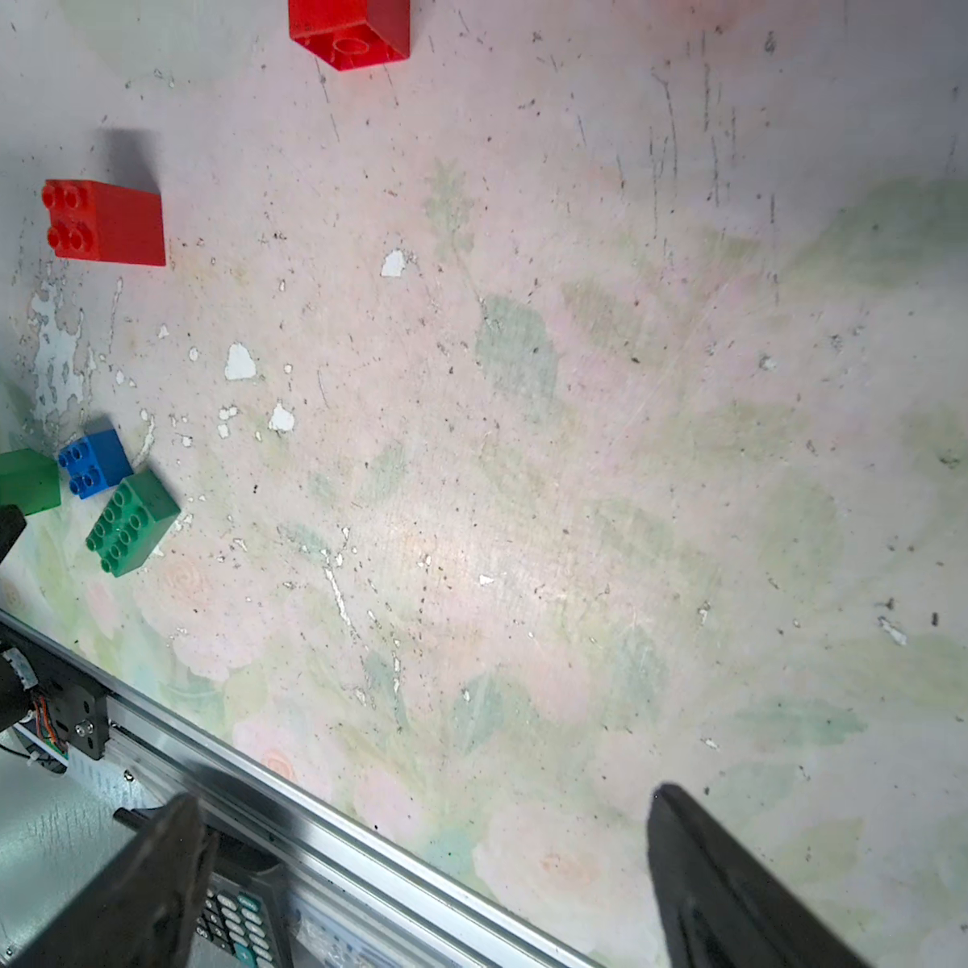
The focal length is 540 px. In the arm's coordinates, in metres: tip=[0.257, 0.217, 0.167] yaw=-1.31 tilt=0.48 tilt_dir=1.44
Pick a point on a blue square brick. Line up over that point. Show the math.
Blue square brick: at (96, 465)
Going straight down, the gripper lands at: (578, 527)
Error right in the image ≈ -0.280 m
Error up in the image ≈ 0.000 m
Image right, in the arm's axes = (cos(yaw), sin(yaw)) = (cos(-1.31), sin(-1.31)) = (0.258, -0.966)
Image up, in the arm's axes = (-sin(yaw), cos(yaw)) = (0.966, 0.258)
Move = error right × image right + error up × image up = -0.280 × (0.258, -0.966) + 0.000 × (0.966, 0.258) = (-0.072, 0.270) m
Goal = tip + move = (0.257, 0.217) + (-0.072, 0.270) = (0.185, 0.487) m
Distance to move = √((-0.072)² + 0.270²) = 0.279 m
Lined up to begin with (within 0.02 m)? 0.279 ≥ 0.02, so no
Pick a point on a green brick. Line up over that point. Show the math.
Green brick: at (139, 515)
Going straight down, the gripper lands at: (578, 527)
Error right in the image ≈ -0.243 m
Error up in the image ≈ -0.023 m (measured in the arm's xy plane; from this camera angle, the point appears above the landing spot)
Image right, in the arm's axes = (cos(yaw), sin(yaw)) = (cos(-1.31), sin(-1.31)) = (0.258, -0.966)
Image up, in the arm's axes = (-sin(yaw), cos(yaw)) = (0.966, 0.258)
Move = error right × image right + error up × image up = -0.243 × (0.258, -0.966) + (-0.023) × (0.966, 0.258) = (-0.085, 0.229) m
Goal = tip + move = (0.257, 0.217) + (-0.085, 0.229) = (0.172, 0.446) m
Distance to move = √((-0.085)² + 0.229²) = 0.244 m
Lined up to begin with (within 0.02 m)? 0.244 ≥ 0.02, so no
